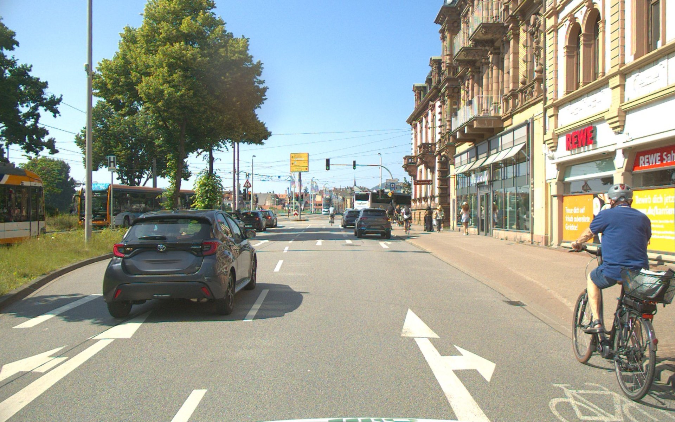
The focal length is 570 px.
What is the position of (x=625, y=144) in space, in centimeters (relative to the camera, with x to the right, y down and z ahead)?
(769, -165, 1546)

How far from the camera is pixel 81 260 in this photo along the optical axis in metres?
16.7

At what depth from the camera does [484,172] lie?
2896 centimetres

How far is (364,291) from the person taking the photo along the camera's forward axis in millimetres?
10519

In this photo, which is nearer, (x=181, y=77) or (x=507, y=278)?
(x=507, y=278)

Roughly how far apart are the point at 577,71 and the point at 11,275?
58.7ft

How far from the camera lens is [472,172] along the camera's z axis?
31.4 meters

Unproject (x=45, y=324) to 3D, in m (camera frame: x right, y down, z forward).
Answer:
(-4.14, 1.55, 7.91)

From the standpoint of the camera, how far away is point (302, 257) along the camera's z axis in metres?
17.3

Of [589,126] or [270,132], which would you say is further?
[270,132]

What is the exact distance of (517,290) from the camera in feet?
36.7

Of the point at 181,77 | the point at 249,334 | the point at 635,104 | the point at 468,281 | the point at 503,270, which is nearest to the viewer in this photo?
the point at 249,334

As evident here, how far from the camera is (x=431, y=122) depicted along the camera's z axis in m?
47.0

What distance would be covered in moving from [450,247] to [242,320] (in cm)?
1522

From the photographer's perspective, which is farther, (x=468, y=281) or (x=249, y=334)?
(x=468, y=281)

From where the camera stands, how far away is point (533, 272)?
44.9 ft

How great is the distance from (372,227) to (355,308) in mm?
20847

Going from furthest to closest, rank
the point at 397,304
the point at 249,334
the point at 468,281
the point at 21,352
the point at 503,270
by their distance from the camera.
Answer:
the point at 503,270, the point at 468,281, the point at 397,304, the point at 249,334, the point at 21,352

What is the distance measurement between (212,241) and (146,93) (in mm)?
21102

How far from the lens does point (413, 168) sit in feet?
180

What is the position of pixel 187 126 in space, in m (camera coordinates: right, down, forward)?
(-8.47, -4.20, 31.02)

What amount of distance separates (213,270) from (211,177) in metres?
33.6

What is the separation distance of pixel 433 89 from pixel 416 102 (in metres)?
12.7
